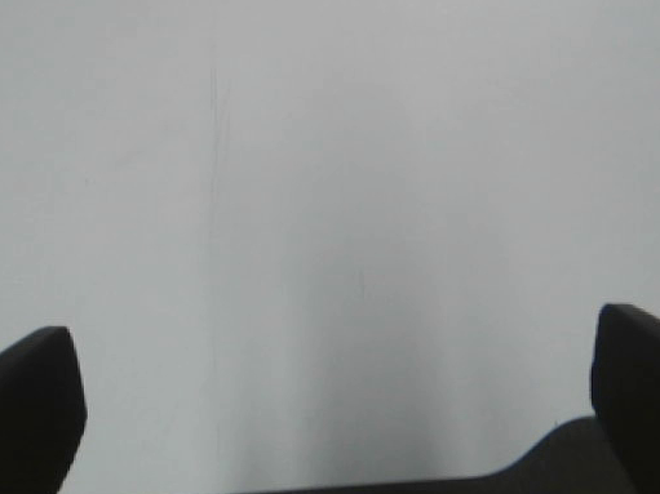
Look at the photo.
**If I'm looking through this camera, how far away is the point at x=67, y=230 (mm)? No need to be exact. Just the number.**
376

**In this image, is the point at x=253, y=241 over 800 mm away from the camera?**
no

**What's the camera's distance to the point at x=71, y=279 (mm)? No need to be exact. Just the number.**
367

**Estimate the distance from the camera to the point at x=246, y=179. I need it in mm. No need to be exact. Just the number.**
388

**From this vantage point, how far off is the point at x=238, y=35 (mm)? No need to be exact. Just the number.**
420

